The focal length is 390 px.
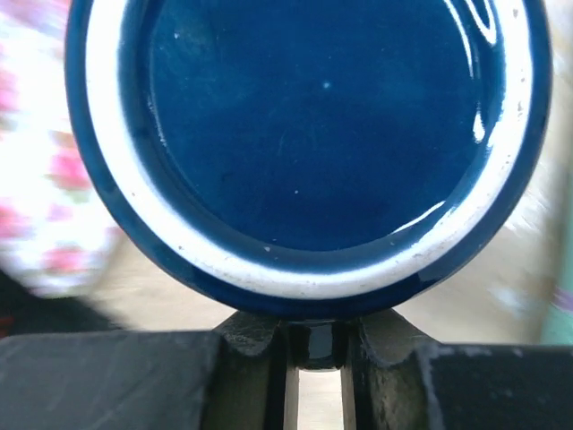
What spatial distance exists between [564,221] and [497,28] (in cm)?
15.7

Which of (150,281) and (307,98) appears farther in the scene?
(150,281)

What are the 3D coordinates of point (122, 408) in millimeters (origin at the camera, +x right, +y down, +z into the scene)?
(-13, 15, 31)

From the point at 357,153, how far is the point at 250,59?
0.084ft

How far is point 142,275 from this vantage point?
266 millimetres

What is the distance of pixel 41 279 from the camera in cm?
28.8

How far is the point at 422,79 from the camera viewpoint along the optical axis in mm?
68

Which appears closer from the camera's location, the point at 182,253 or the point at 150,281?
the point at 182,253

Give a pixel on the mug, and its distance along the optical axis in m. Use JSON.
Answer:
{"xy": [313, 134], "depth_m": 0.072}

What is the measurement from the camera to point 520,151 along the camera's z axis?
0.06 meters

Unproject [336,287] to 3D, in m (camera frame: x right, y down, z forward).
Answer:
(0.009, 0.012, 0.066)

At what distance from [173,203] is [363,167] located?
34mm

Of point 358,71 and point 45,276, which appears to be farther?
point 45,276

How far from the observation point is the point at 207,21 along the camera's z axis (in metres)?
0.07

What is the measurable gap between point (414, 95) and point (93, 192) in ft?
0.82

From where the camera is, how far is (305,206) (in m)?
0.07

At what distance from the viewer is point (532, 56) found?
0.06 m

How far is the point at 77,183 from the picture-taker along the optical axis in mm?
273
